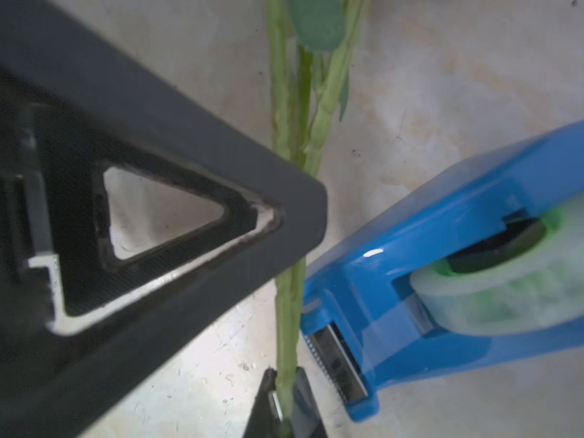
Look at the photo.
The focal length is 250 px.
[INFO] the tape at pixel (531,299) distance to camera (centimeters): 6.1
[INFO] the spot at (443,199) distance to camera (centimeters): 7.5
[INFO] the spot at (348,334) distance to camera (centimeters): 8.4
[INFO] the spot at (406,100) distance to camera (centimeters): 11.7
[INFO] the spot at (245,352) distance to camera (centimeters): 12.4
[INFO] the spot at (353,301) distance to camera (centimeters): 8.4
